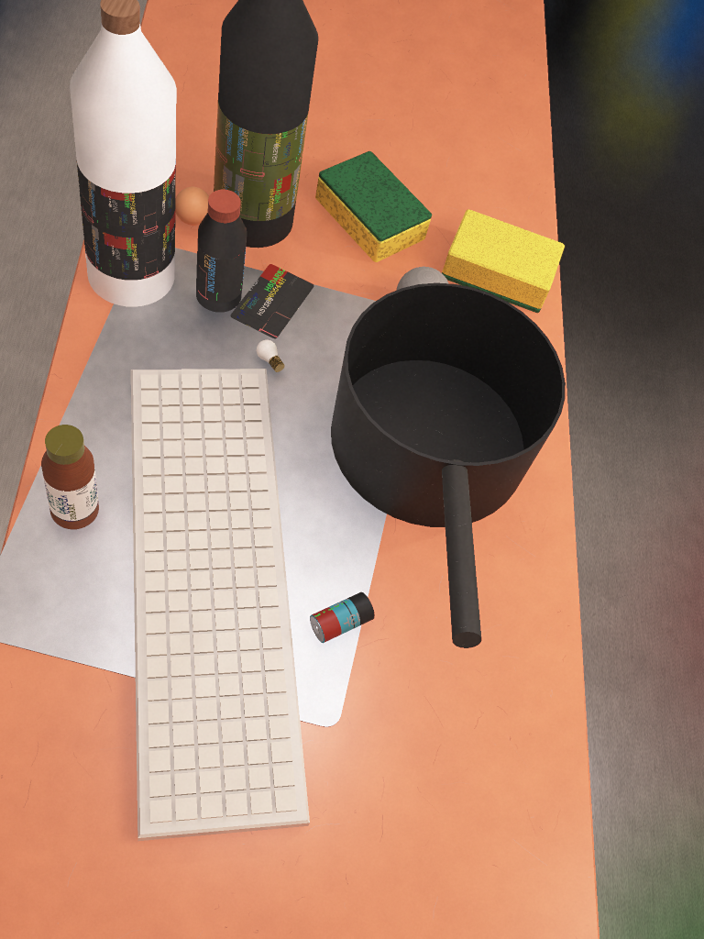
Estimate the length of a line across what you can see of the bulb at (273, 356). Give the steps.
Physical size ≈ 3.5 cm
Edges: (259, 342), (284, 367)
Size in pixels = √((284 − 259)² + (367 − 342)²) = 35 px
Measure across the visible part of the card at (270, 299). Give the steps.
Physical size ≈ 5.5 cm
Edges: (252, 286), (293, 315)
Size in pixels = √((293 − 252)² + (315 − 286)²) = 50 px
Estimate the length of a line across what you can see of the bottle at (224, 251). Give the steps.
Physical size ≈ 4.5 cm
Edges: (197, 250), (245, 252)
Size in pixels = √((245 − 197)² + (252 − 250)²) = 48 px
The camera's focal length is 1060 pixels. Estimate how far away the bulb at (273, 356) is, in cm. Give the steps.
Depth = focal length × physical size ÷ size in pixels = 1060 × 3.5 ÷ 35 = 106.0 cm
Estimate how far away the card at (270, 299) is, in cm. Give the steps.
Depth = focal length × physical size ÷ size in pixels = 1060 × 5.5 ÷ 50 = 116.6 cm
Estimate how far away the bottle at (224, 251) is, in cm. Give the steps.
Depth = focal length × physical size ÷ size in pixels = 1060 × 4.5 ÷ 48 = 99.4 cm
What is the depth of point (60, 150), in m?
2.149
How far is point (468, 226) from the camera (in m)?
1.143
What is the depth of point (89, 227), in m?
0.995
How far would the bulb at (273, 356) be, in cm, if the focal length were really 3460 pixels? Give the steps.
Depth = focal length × physical size ÷ size in pixels = 3460 × 3.5 ÷ 35 = 346.0 cm
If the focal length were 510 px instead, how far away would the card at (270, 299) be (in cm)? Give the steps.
Depth = focal length × physical size ÷ size in pixels = 510 × 5.5 ÷ 50 = 56.1 cm
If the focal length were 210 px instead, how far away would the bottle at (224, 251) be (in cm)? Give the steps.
Depth = focal length × physical size ÷ size in pixels = 210 × 4.5 ÷ 48 = 19.7 cm
